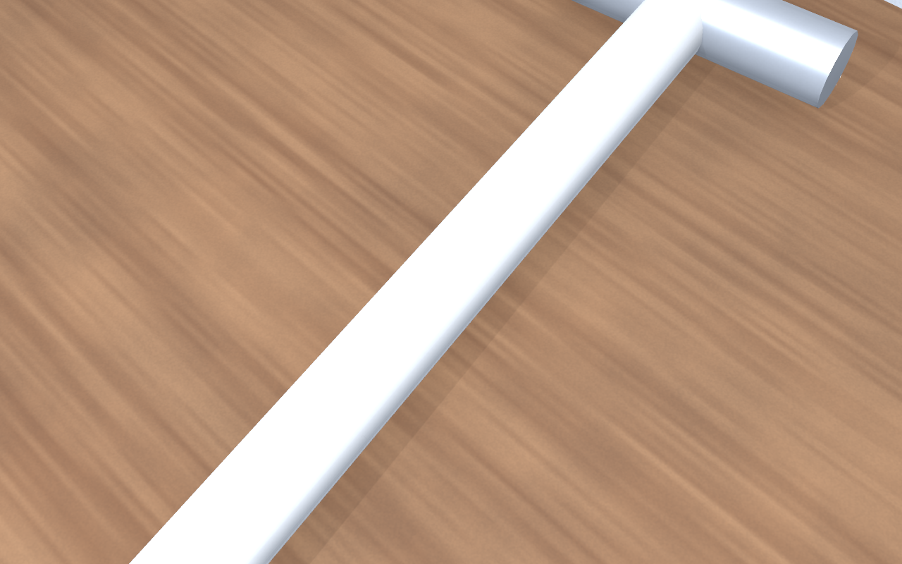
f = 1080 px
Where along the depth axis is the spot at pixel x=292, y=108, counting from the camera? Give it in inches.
Somewhere near 14.3 inches.
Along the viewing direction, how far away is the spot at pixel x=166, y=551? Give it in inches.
Depth: 9.7 inches.
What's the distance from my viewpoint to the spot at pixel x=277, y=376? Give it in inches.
11.9 inches or so.
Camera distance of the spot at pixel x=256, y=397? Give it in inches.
Close to 11.7 inches.
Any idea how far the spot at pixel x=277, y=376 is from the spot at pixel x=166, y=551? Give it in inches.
Close to 2.7 inches.
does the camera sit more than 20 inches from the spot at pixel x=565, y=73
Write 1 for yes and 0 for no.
0
